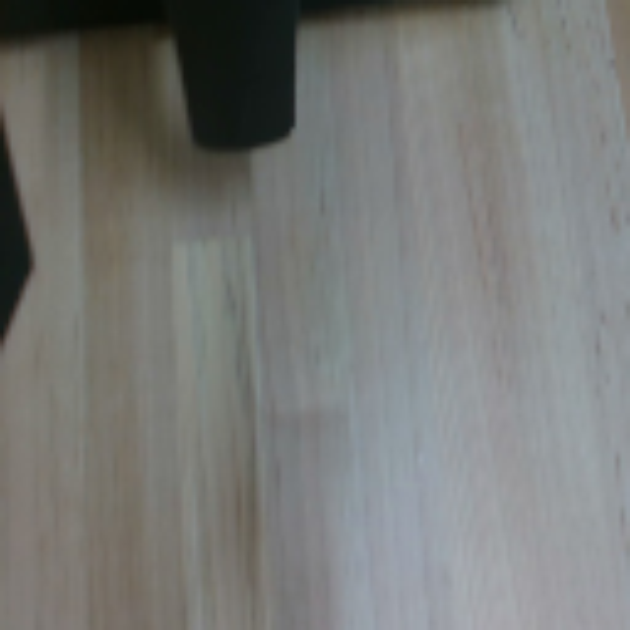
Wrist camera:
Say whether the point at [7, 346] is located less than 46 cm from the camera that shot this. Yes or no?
yes

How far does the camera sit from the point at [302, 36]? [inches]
9.9

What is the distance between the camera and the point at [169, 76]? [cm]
24.8

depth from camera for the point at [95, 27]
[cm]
24.7

